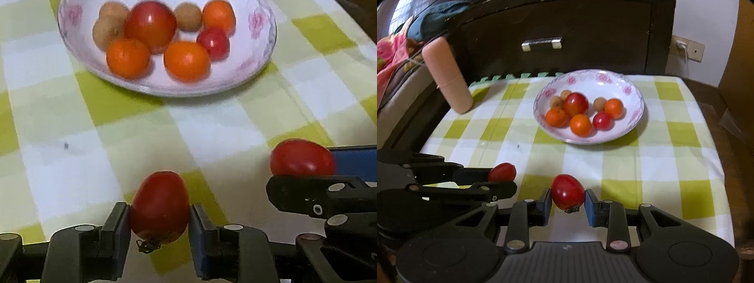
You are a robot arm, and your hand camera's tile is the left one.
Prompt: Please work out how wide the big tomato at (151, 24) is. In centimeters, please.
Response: Approx. 3.9cm.

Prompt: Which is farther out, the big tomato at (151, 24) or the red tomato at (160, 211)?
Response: The big tomato.

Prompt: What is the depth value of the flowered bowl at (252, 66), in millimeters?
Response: Approx. 263mm.

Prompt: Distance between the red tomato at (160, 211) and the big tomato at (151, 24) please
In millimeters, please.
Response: Approx. 165mm.

